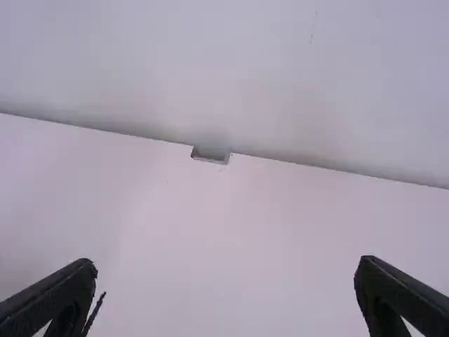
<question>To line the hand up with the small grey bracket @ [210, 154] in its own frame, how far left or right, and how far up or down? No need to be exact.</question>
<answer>It's 3 centimetres to the left and 12 centimetres down in the gripper's frame.</answer>
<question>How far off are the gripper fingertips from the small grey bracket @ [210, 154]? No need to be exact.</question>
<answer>Distance is 41 centimetres.</answer>
